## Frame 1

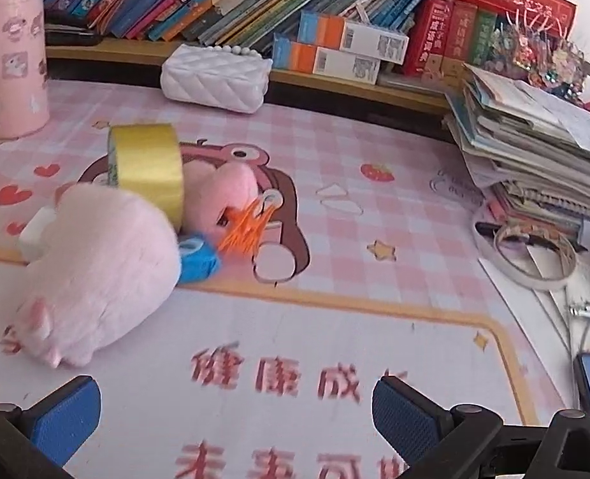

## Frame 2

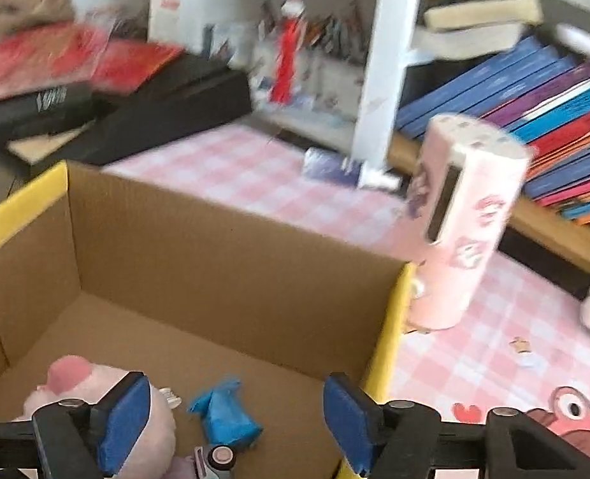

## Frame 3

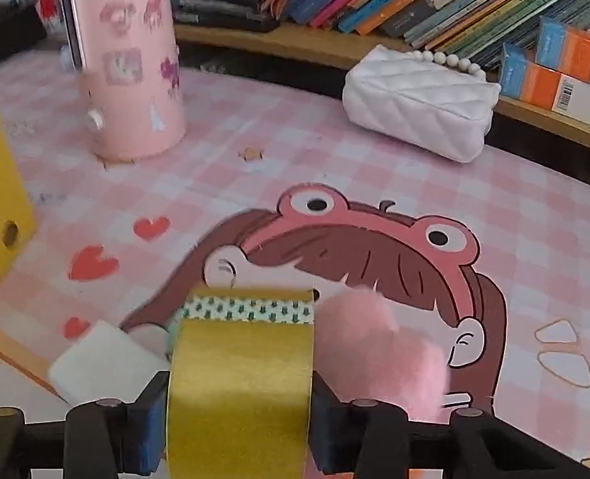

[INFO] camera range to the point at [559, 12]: 37.6 cm
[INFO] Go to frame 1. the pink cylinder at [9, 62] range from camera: 38.5 cm
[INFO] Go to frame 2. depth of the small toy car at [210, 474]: 21.6 cm
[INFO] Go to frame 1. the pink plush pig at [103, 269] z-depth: 22.6 cm
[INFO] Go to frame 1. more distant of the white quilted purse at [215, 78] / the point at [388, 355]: the white quilted purse at [215, 78]
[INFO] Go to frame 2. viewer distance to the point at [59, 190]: 29.4 cm
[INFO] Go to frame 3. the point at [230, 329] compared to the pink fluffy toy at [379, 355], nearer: the point at [230, 329]
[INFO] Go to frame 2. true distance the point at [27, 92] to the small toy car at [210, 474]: 62.0 cm
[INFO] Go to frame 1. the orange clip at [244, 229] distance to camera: 32.5 cm
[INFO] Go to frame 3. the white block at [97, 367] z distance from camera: 19.6 cm
